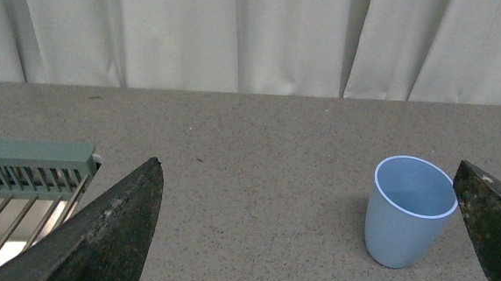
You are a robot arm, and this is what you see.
Along its longest axis, how long is the blue cup, in inches? Use a full sentence. At its longest, the blue cup measures roughly 4.7 inches.
Is the blue cup's width under 1.2 inches? nope
Give the depth of the blue cup relative to the camera. In inches, please. Use a full sentence. Relative to the camera, the blue cup sits at a depth of 15.3 inches.
